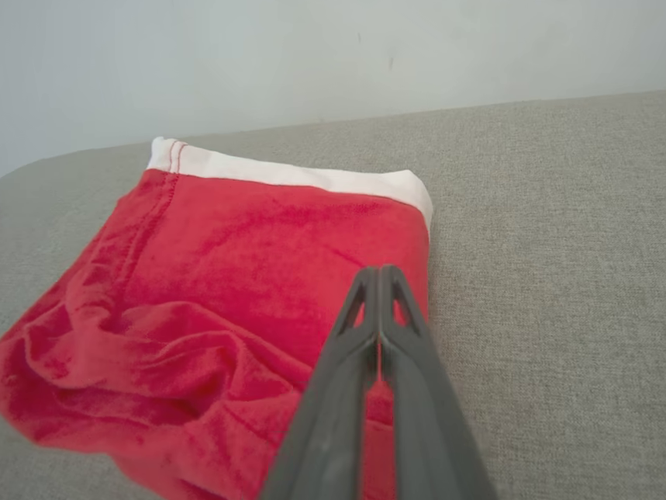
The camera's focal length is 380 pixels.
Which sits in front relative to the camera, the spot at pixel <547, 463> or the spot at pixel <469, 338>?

the spot at pixel <547, 463>

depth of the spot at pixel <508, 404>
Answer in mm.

approximately 141 millimetres

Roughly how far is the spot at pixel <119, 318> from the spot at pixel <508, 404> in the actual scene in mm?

approximately 177 millimetres

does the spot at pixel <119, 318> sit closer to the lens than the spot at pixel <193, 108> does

yes

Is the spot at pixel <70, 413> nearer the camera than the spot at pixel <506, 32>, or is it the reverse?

the spot at pixel <70, 413>

